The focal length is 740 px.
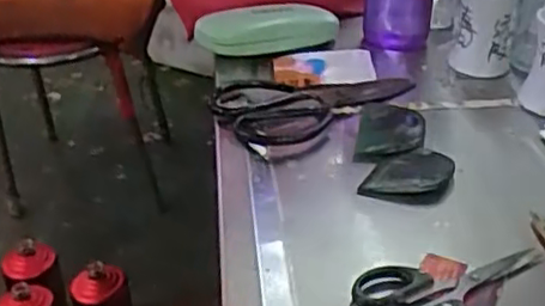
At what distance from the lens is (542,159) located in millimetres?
597

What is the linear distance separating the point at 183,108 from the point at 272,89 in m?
1.221

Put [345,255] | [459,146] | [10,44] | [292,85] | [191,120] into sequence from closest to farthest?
[345,255] → [459,146] → [292,85] → [10,44] → [191,120]

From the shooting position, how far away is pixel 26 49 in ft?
4.528

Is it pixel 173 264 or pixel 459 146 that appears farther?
pixel 173 264

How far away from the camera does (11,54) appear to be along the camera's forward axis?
138.7cm

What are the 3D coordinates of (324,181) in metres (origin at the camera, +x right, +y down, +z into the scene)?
(0.039, 0.021, 0.565)

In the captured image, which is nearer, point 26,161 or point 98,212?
point 98,212

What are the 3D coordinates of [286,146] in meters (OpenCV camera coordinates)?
(0.012, -0.005, 0.593)

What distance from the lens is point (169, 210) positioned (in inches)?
63.28

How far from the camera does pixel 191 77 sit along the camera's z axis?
209.5cm

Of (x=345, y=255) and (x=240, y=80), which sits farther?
(x=240, y=80)

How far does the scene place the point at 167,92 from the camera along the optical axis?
1.951m

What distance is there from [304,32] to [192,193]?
90.8 centimetres

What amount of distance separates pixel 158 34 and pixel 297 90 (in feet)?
4.980

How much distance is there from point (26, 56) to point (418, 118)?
0.975 meters

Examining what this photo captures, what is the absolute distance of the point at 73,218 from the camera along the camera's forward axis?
1667 millimetres

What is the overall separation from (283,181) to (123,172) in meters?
1.241

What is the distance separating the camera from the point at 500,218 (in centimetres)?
52.3

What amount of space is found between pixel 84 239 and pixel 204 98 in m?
0.584

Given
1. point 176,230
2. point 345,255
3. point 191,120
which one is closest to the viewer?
point 345,255

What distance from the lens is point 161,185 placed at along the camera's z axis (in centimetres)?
168.3

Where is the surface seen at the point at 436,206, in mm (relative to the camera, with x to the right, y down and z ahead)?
(119, 38, 534)
